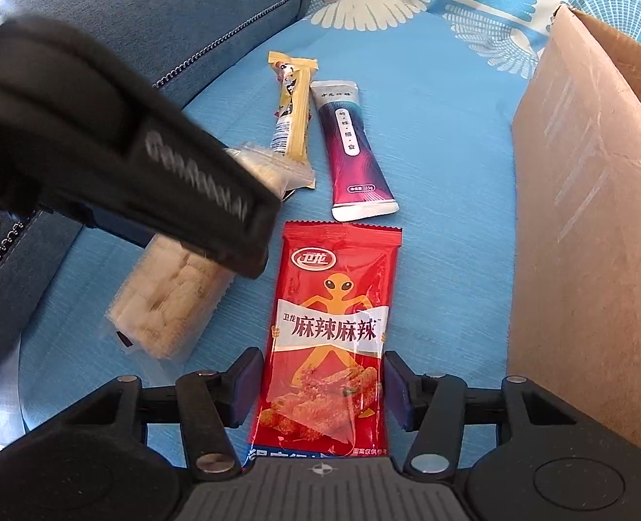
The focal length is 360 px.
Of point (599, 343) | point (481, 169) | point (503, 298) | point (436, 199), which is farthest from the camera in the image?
point (481, 169)

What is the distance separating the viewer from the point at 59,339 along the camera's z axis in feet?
0.539

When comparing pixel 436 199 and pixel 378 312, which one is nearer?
pixel 378 312

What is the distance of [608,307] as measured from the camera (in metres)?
0.093

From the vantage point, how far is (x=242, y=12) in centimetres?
31.3

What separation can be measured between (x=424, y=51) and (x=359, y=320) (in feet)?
1.119

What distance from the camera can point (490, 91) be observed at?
31.0 cm

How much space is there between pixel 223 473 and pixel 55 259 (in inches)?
8.31

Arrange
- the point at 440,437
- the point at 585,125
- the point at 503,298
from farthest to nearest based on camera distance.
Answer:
1. the point at 503,298
2. the point at 585,125
3. the point at 440,437

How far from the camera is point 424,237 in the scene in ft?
0.678

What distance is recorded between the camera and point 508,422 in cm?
6.7

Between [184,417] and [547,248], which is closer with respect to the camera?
[184,417]

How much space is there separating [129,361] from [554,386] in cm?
19.2

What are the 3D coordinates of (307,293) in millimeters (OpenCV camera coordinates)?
(-5, 14, 153)

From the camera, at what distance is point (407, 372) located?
107 mm

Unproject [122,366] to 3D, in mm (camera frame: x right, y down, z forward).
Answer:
(-99, 52, 158)

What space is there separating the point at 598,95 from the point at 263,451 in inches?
8.30

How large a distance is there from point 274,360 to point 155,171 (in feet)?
0.307

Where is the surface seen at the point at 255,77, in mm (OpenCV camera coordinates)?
(-62, -175, 314)

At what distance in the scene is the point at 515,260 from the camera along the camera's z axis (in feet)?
0.665

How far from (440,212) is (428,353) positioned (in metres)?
0.094

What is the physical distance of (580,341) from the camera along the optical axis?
10.5 centimetres
